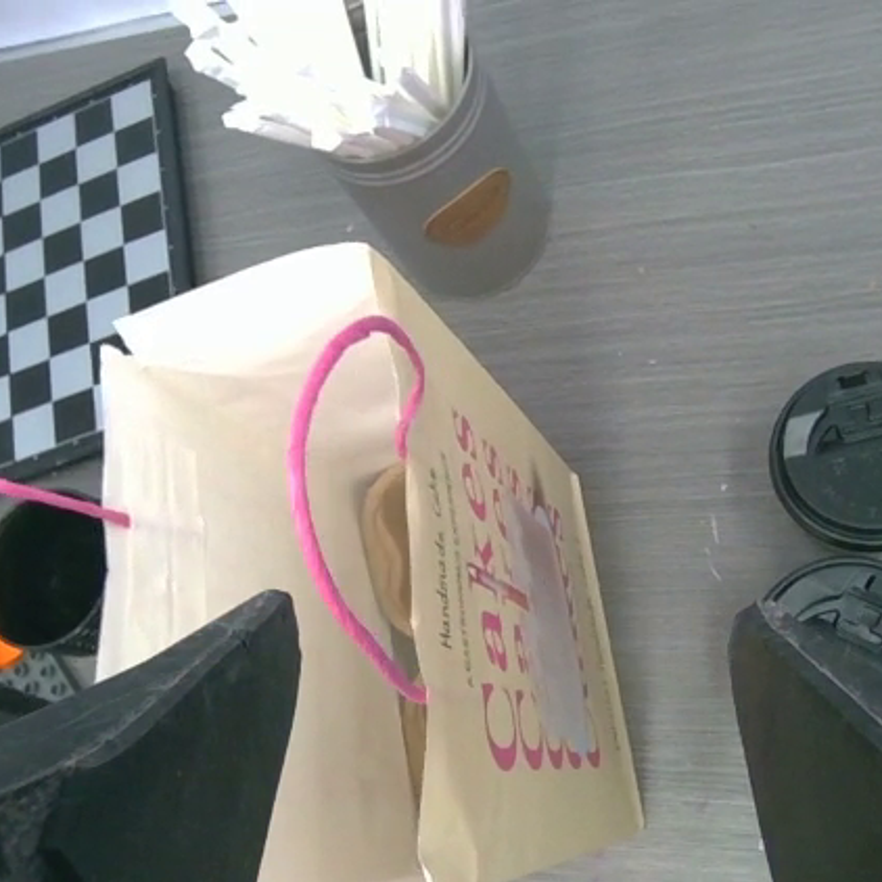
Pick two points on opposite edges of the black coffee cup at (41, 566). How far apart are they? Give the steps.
Actual span ≈ 8.1 cm
Edge pixels: (32, 649), (49, 506)
Span in the image = √((49 - 32)² + (649 - 506)²) = 144 px
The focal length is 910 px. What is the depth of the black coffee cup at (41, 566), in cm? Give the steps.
Distance = focal length × actual span / span in the image = 910 × 8.1 / 144 = 51.2 cm
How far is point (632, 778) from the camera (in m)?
0.49
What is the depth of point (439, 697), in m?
0.26
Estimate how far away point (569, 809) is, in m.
0.36
